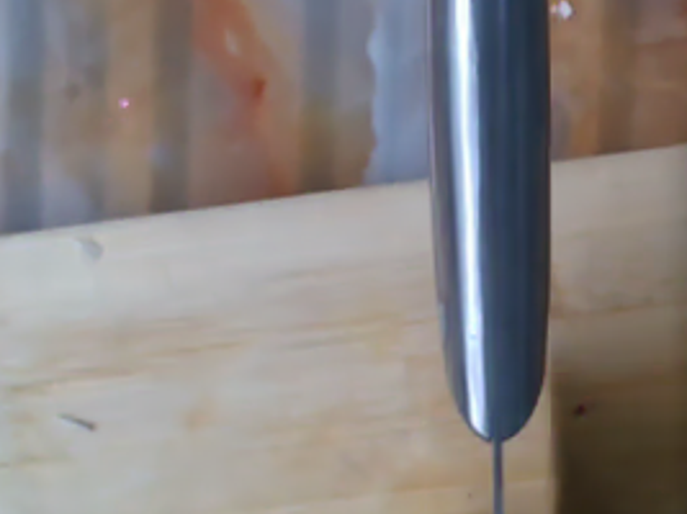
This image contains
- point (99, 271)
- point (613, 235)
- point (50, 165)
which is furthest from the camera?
point (50, 165)

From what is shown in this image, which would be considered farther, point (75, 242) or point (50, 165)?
point (50, 165)

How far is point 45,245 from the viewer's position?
1.015 feet

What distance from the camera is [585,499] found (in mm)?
286

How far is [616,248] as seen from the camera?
0.281 m

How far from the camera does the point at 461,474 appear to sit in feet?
0.958

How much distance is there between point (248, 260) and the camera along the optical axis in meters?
0.299

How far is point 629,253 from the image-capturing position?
0.280m

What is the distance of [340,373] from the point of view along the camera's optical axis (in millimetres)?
296

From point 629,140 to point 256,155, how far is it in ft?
0.326

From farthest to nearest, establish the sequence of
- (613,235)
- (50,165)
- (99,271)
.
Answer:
(50,165) > (99,271) > (613,235)

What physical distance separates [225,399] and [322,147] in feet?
0.232

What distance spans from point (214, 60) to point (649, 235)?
12.4 cm

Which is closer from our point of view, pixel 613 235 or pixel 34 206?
pixel 613 235

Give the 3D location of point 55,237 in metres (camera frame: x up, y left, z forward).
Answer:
(0.005, 0.072, 0.309)

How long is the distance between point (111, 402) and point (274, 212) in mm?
64

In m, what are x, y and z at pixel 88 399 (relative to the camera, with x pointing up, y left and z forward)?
(-0.036, 0.064, 0.309)

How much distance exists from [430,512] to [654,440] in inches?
2.35

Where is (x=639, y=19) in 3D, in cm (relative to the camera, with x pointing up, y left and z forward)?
(6.2, -7.6, 29.5)

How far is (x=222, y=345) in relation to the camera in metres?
0.302

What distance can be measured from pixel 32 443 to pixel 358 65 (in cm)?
12.9

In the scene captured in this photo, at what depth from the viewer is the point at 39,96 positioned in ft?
1.076

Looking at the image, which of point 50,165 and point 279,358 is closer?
point 279,358
